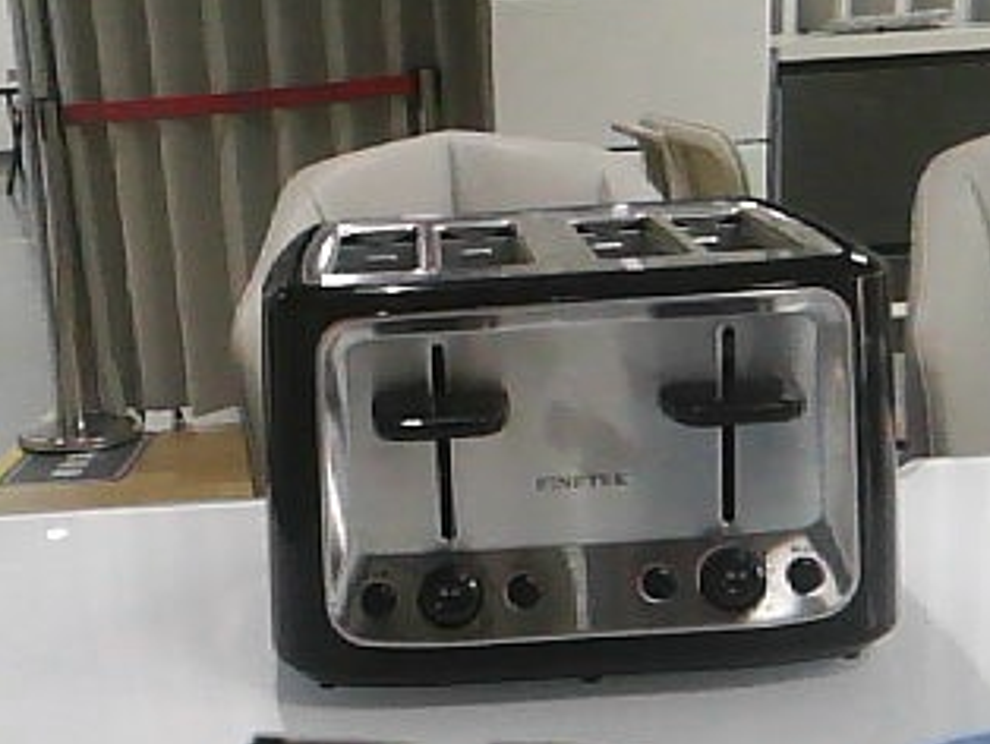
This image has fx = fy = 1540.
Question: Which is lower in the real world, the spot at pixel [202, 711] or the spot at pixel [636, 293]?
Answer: the spot at pixel [202, 711]

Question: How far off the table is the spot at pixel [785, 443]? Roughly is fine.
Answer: 103 mm

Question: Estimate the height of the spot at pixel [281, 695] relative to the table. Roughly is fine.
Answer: 0 mm

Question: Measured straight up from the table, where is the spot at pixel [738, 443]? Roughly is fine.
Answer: 104 mm

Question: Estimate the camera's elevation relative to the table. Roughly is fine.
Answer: 271 mm

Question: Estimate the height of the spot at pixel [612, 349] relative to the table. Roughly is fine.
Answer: 145 mm

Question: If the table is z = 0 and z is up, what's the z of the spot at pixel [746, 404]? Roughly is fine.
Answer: 123 mm

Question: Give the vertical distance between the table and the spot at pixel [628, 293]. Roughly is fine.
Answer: 166 mm

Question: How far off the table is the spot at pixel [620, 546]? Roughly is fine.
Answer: 63 mm

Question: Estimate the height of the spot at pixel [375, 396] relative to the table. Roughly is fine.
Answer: 133 mm

